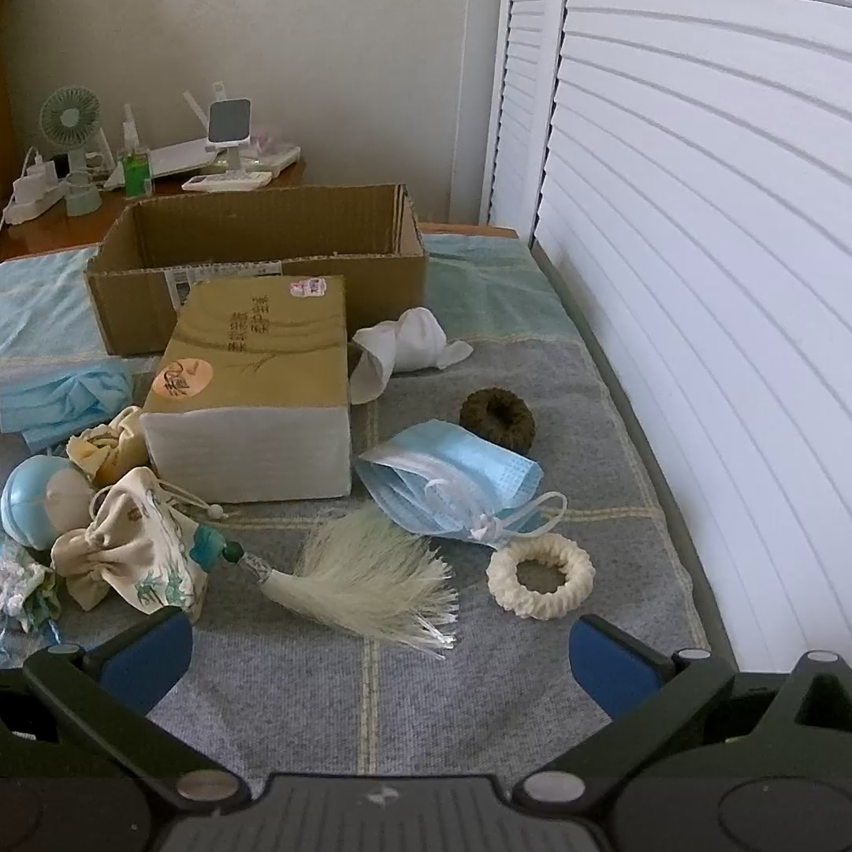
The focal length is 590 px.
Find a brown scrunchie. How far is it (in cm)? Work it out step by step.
Pixel: (496, 417)
Edge pixels: (463, 400), (535, 432)
Apparent size = √((535 - 463)² + (432 - 400)²) = 79 px
Physical size ≈ 4.2 cm
Depth = focal length · physical size / apparent size = 590 · 4.2 / 79 = 31.4 cm
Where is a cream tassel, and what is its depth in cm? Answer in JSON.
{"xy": [372, 578], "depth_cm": 25.6}
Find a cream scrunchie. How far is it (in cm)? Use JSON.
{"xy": [541, 574], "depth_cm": 25.6}
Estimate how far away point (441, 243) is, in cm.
50.7
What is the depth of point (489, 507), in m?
0.244
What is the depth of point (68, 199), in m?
0.756
